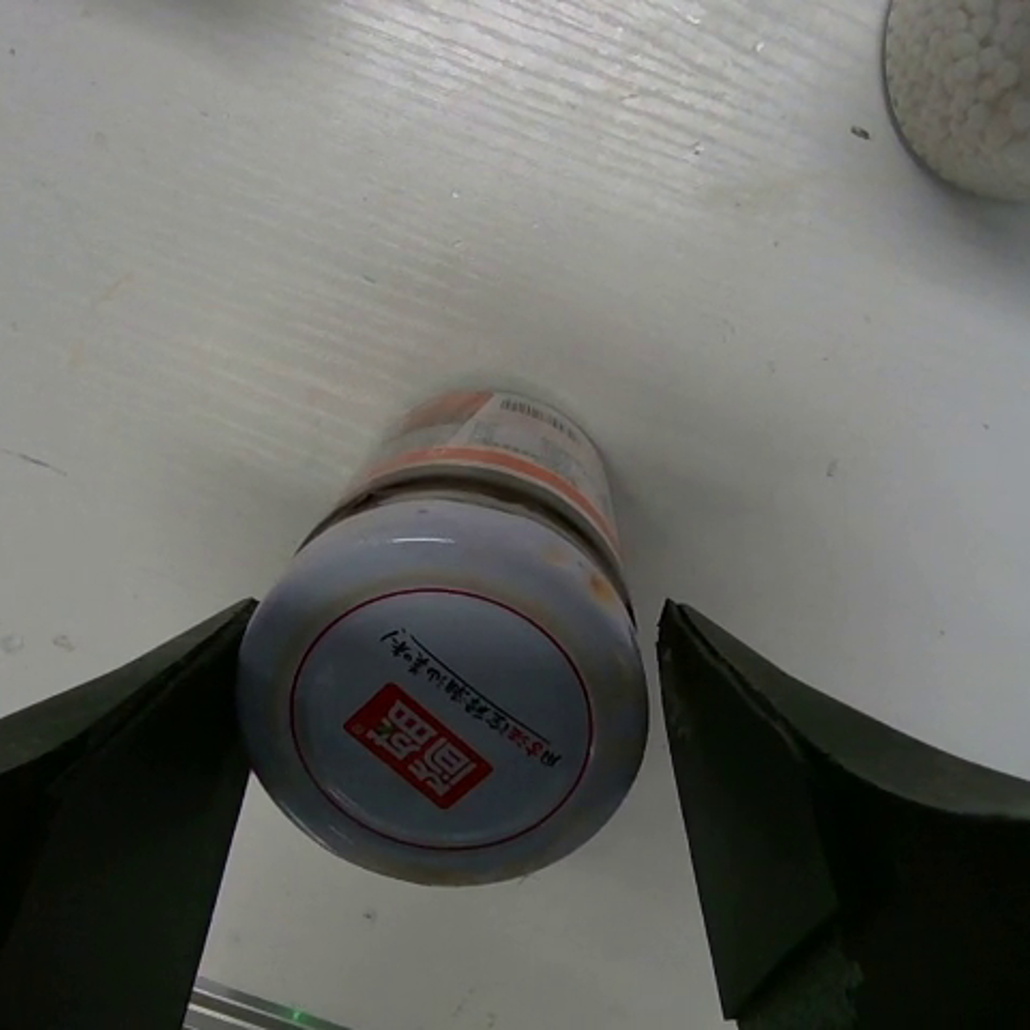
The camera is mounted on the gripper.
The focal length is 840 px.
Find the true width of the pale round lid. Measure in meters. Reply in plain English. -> The pale round lid is roughly 0.059 m across.
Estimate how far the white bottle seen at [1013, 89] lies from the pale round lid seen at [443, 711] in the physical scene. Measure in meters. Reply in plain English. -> distance from the pale round lid to the white bottle is roughly 0.138 m
